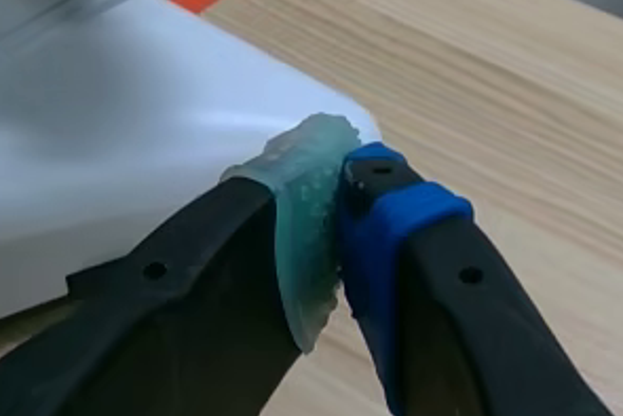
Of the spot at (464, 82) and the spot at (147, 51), the spot at (147, 51) is higher.
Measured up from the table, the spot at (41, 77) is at 0.064 metres.
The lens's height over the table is 0.236 metres.
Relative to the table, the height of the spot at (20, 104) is 0.063 metres.
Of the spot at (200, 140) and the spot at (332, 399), the spot at (200, 140) is higher.
